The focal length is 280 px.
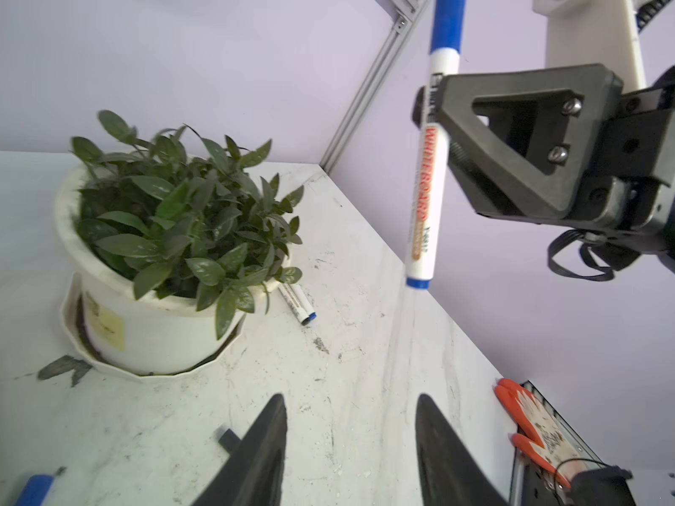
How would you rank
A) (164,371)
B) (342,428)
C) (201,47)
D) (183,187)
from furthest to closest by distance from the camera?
(201,47) → (342,428) → (164,371) → (183,187)

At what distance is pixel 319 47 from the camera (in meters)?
0.540

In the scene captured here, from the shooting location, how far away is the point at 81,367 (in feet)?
0.861

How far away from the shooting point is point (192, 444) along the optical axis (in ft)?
0.872

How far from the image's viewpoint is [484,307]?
25.41 inches

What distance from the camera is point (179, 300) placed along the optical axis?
189 millimetres

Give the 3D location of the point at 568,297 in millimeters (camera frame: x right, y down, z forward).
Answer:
(470, 83, 549)

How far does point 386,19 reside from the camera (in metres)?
0.595

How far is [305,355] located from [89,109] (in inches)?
16.21

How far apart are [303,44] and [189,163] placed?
1.388 ft

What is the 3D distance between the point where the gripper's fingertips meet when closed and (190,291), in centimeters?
14.7

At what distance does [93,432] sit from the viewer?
24.0cm

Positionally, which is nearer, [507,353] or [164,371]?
[164,371]

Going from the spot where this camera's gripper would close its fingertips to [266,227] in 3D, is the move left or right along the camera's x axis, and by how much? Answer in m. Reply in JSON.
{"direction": "left", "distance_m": 0.059}

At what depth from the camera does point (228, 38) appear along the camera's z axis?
43.2 centimetres

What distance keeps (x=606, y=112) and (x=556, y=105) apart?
0.021m

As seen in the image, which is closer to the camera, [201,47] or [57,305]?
[57,305]

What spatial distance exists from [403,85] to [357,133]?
5.97 inches

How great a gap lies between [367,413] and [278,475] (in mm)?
321

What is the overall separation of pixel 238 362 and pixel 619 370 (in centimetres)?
70.3

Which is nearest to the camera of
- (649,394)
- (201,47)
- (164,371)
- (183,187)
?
(183,187)

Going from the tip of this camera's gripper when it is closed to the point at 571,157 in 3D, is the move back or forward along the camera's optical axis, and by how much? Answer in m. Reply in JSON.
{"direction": "forward", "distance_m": 0.028}

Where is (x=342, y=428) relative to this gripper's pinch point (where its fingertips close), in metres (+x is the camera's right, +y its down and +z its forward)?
(0.002, 0.146, 0.249)

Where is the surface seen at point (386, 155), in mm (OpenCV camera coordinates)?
(125, -228, 706)

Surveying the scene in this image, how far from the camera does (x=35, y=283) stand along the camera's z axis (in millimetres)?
284

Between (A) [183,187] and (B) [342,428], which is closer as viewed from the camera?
(A) [183,187]

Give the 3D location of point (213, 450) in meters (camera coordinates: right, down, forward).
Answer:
(-0.112, 0.168, 0.270)
